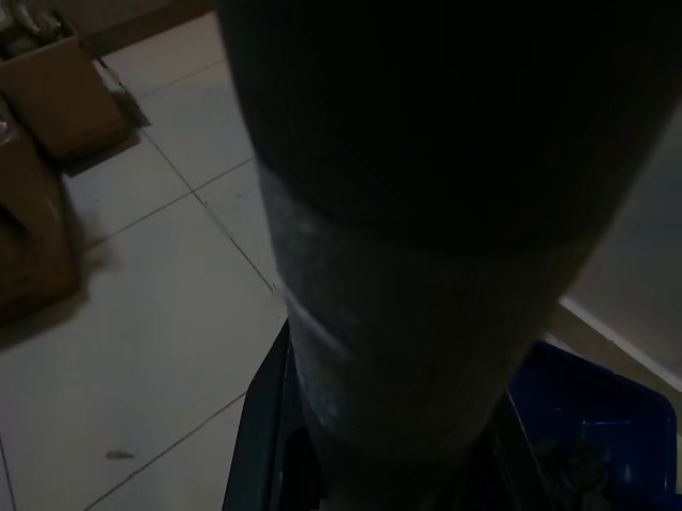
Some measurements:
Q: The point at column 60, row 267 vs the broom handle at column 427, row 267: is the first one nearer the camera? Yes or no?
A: no
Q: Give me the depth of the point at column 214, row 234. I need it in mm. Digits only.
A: 991
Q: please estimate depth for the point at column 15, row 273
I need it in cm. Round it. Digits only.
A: 82
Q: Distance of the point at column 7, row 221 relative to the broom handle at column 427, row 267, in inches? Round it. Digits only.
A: 38
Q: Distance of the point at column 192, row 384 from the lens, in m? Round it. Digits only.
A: 0.80
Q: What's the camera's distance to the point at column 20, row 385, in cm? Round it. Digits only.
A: 81
